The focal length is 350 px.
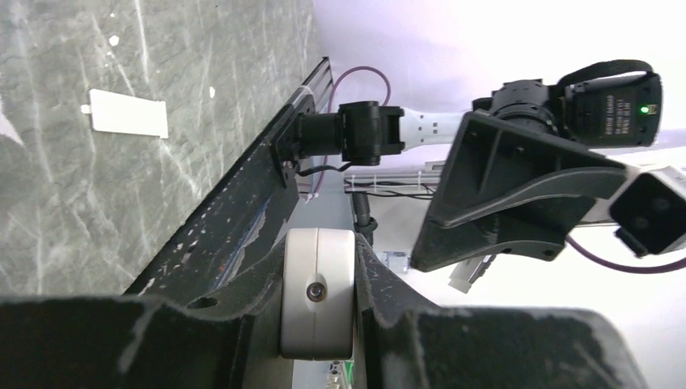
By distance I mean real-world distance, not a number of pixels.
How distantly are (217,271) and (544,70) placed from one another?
695 millimetres

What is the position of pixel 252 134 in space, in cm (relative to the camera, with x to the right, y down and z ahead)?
(-10.2, -7.1, 40.0)

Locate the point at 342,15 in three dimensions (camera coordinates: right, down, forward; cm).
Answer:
(0.1, -35.3, 68.0)

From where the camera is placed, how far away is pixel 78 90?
0.629 feet

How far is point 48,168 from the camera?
0.576 ft

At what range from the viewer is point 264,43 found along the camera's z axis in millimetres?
431

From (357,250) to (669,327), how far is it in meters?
1.381

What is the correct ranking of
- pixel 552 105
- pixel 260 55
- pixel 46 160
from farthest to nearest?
1. pixel 260 55
2. pixel 552 105
3. pixel 46 160

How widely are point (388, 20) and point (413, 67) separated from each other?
103 mm

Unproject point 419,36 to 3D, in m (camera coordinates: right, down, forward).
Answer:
(0.151, -0.313, 0.678)

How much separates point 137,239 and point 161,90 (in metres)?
0.110

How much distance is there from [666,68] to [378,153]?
60.2 cm

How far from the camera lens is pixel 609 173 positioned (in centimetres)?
20.1

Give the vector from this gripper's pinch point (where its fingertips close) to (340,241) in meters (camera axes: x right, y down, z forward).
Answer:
(0.006, -0.005, -0.054)

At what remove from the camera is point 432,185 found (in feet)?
2.765

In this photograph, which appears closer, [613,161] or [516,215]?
[613,161]

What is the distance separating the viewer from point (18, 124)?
163mm

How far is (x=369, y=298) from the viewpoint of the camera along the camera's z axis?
0.259ft

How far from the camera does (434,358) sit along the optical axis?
3.2 centimetres

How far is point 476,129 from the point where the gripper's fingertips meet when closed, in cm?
13.2

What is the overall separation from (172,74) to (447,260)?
0.800 ft

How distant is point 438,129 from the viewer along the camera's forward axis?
52.1cm

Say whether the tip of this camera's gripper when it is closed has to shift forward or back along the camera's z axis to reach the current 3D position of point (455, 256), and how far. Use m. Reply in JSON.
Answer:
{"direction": "forward", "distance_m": 0.075}

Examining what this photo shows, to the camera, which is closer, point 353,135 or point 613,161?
point 613,161

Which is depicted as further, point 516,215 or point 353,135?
point 353,135

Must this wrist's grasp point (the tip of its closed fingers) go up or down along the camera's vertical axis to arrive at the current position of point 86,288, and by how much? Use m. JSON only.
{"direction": "down", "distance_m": 0.034}

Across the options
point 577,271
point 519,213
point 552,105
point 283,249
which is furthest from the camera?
point 577,271
